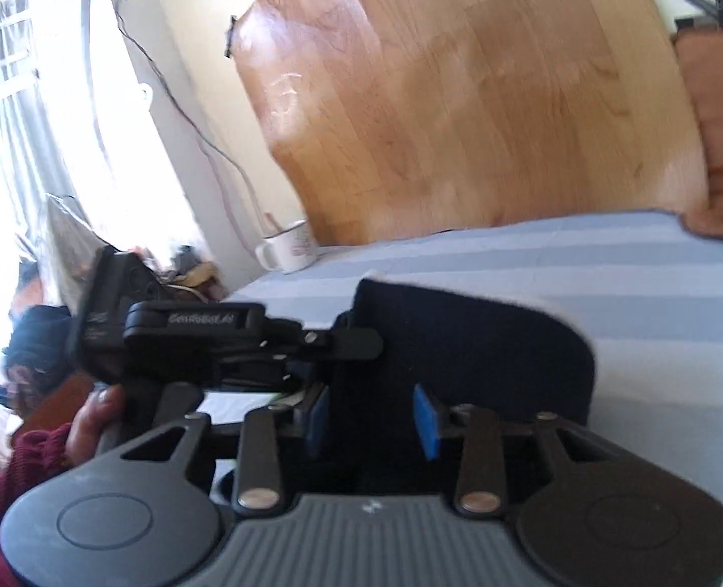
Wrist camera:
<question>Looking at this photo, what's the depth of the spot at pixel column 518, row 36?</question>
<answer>35.7 cm.</answer>
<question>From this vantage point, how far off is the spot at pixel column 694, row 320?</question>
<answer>19.5 cm.</answer>
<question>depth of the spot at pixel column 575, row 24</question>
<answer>30.6 cm.</answer>
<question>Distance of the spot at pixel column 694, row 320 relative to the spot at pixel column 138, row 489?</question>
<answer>32.1 cm.</answer>
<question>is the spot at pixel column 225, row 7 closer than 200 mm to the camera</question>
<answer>Nope.</answer>
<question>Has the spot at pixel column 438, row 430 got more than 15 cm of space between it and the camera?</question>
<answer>Nope.</answer>
